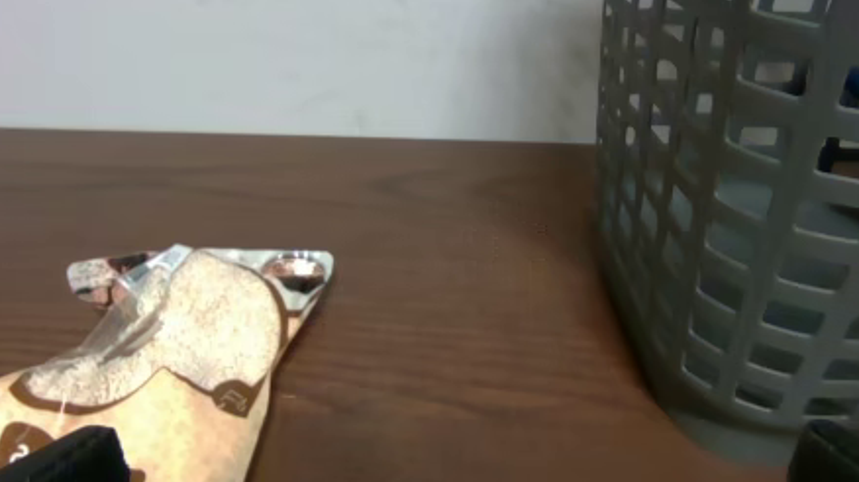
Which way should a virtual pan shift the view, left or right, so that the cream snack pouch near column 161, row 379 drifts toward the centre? left
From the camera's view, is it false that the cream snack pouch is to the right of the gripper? yes
